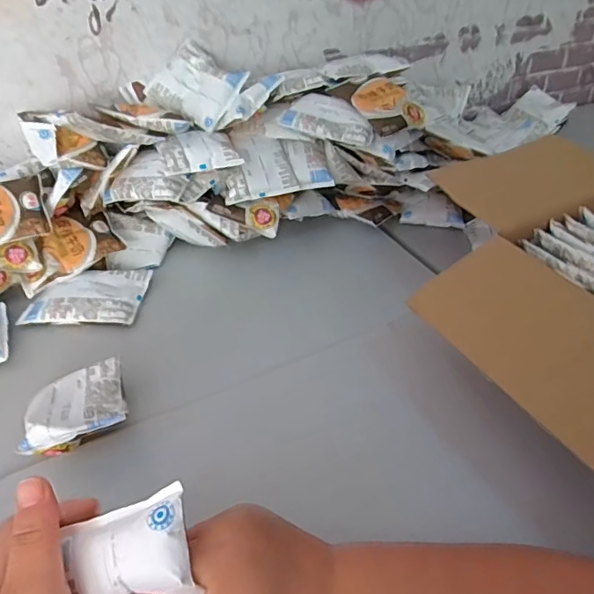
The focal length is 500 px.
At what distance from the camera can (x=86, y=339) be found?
581 millimetres

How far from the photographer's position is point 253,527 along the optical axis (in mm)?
315

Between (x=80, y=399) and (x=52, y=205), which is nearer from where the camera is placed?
(x=80, y=399)

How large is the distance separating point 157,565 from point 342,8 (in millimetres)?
787

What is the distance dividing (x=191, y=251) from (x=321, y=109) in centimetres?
26.7

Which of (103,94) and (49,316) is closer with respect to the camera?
(49,316)

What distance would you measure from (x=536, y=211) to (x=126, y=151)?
51.9 cm

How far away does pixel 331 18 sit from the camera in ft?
2.537

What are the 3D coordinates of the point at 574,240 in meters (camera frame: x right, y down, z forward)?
(0.314, -0.064, 0.543)

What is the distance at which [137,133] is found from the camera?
2.093 ft

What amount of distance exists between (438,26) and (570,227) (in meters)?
0.492

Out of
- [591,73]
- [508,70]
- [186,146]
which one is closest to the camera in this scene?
[186,146]

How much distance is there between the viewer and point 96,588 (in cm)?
28.3

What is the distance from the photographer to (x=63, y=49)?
2.106 ft

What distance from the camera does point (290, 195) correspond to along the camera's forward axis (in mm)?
705

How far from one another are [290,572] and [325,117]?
548mm

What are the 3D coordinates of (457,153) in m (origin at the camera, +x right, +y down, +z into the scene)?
(0.226, -0.202, 0.685)

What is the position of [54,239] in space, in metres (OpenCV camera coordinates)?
(-0.301, -0.072, 0.639)

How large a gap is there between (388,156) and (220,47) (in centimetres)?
30.2

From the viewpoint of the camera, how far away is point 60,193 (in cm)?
63.9

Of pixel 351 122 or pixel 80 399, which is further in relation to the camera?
pixel 351 122

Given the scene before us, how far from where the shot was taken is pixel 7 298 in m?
0.630

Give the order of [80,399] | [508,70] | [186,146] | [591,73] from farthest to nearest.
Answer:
[591,73], [508,70], [186,146], [80,399]
